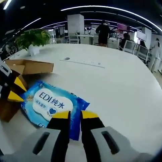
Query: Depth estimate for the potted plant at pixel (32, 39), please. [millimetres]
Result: 460 mm
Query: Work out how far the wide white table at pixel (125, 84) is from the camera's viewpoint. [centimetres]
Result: 26.1 cm
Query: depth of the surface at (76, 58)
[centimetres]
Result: 45.8 cm
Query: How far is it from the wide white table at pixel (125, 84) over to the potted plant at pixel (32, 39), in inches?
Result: 30.5 in
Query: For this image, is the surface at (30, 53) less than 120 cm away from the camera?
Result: yes
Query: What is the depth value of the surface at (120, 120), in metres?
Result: 0.150 m
